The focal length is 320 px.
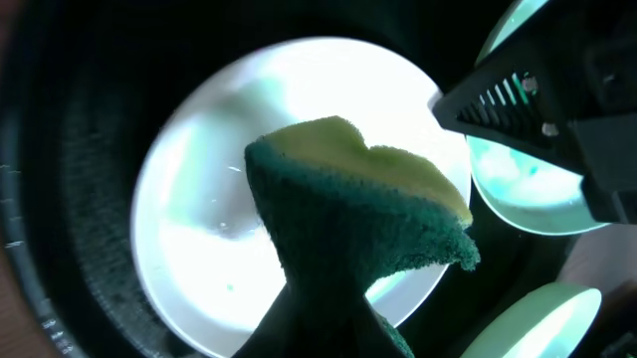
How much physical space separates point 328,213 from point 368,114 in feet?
0.399

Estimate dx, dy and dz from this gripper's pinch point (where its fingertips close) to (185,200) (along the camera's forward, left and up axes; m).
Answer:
(0.062, 0.065, 0.024)

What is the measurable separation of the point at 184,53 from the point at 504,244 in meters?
0.266

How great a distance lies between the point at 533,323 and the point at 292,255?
279mm

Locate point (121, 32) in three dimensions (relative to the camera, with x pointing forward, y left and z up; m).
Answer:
(0.135, 0.084, 0.062)

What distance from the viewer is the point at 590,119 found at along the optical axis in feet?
0.328

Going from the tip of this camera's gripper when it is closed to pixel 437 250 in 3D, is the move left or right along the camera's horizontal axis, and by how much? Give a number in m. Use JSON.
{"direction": "right", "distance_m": 0.030}

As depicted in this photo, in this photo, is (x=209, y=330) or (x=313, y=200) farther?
(x=209, y=330)

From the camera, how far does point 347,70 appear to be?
163mm

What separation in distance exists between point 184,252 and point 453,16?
7.85 inches

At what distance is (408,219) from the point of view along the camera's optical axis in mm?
73

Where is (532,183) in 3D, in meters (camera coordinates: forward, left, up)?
(0.235, -0.156, -0.003)

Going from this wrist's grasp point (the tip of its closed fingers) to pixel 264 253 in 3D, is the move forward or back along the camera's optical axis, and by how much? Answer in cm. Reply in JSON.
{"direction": "forward", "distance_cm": 8.8}

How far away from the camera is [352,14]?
0.547 feet

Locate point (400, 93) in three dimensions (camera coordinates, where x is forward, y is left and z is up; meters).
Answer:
(0.174, -0.043, 0.046)

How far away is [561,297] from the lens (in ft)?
0.907

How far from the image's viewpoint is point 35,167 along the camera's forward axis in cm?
13.8

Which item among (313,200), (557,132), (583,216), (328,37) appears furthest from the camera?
(583,216)

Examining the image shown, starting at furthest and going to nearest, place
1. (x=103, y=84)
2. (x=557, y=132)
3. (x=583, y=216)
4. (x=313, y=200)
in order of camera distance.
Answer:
(x=583, y=216) → (x=103, y=84) → (x=557, y=132) → (x=313, y=200)

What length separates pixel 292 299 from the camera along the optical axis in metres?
0.075

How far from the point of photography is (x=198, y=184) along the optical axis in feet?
0.518

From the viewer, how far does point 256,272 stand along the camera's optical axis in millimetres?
185

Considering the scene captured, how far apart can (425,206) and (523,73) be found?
0.081 meters

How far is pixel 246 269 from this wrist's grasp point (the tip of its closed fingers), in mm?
97

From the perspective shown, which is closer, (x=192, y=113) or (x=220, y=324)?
(x=192, y=113)

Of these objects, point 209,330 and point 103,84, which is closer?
point 103,84

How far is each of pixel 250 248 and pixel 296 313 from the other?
0.371ft
